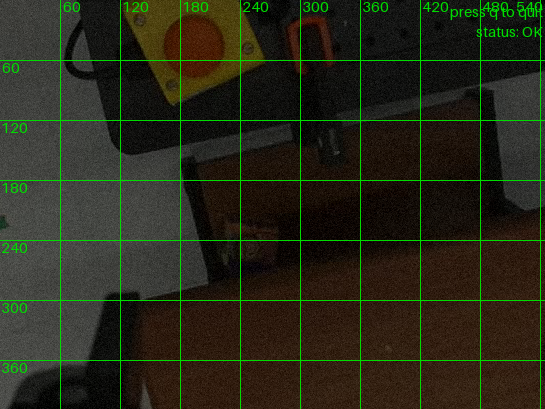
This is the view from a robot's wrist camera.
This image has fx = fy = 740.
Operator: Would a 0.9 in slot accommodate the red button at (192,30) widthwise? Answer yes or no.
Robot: No.
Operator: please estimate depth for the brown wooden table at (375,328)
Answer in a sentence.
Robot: It's 22.5 in away.
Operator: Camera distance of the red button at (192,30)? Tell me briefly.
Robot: Somewhere near 20.1 in.
